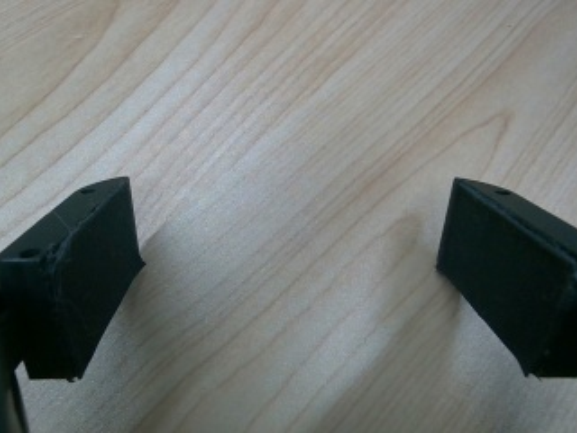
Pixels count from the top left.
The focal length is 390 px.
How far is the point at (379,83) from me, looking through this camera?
132 millimetres
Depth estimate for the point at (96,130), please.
118 millimetres
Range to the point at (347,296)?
103 millimetres
